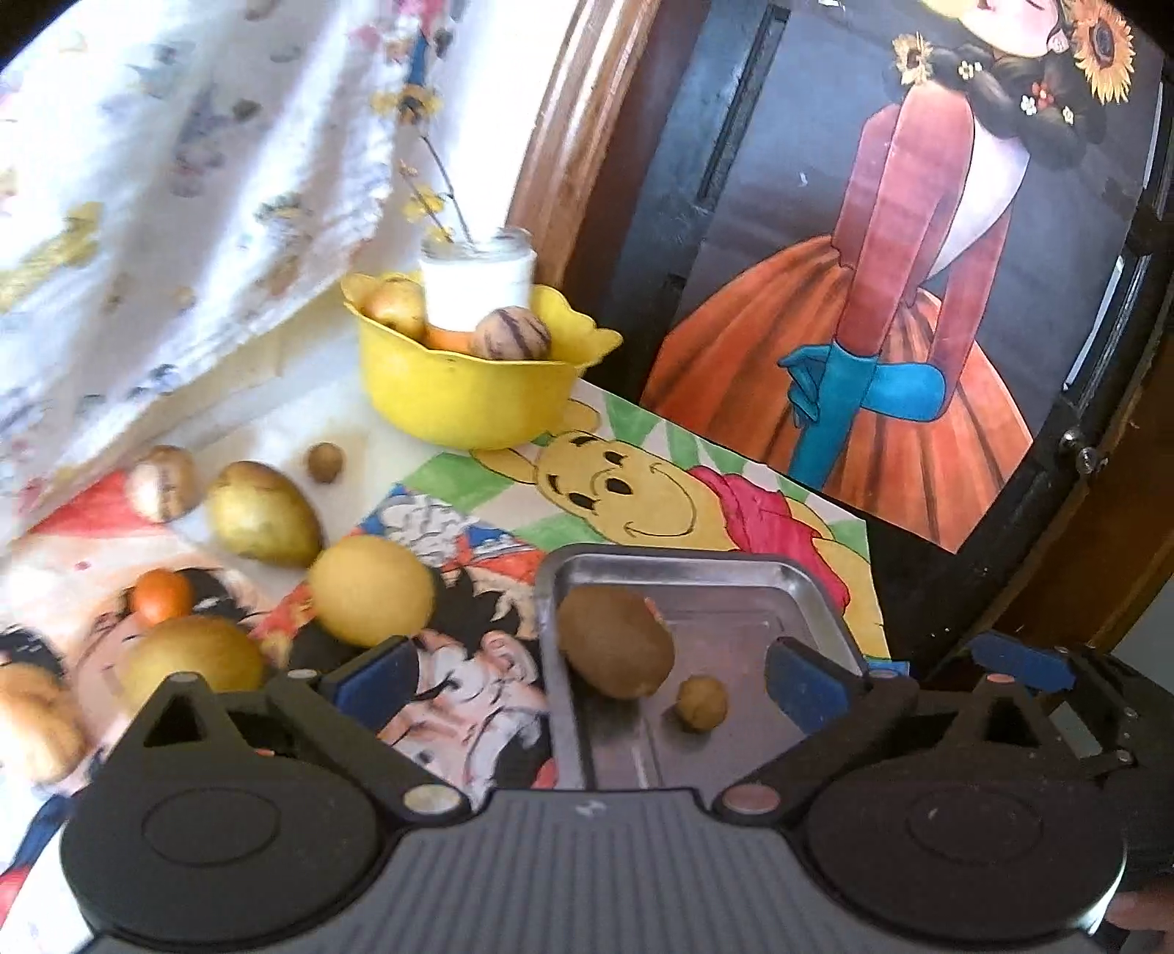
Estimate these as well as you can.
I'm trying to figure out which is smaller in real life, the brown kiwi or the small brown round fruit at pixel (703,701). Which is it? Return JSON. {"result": "small brown round fruit"}
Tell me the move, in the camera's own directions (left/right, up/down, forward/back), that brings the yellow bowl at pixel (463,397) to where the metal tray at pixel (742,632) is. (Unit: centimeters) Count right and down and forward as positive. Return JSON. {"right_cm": 18.2, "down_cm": 15.4, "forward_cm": -2.0}
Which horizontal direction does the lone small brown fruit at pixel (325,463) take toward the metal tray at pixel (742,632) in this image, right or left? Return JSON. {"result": "right"}
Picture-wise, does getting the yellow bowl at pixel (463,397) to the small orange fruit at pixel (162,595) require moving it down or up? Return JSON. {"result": "down"}
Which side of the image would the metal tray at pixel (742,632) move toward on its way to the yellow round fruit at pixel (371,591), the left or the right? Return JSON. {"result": "left"}
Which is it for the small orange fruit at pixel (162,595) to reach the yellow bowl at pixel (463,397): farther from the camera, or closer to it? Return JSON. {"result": "farther"}
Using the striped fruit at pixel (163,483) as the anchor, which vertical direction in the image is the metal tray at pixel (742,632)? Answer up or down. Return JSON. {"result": "down"}
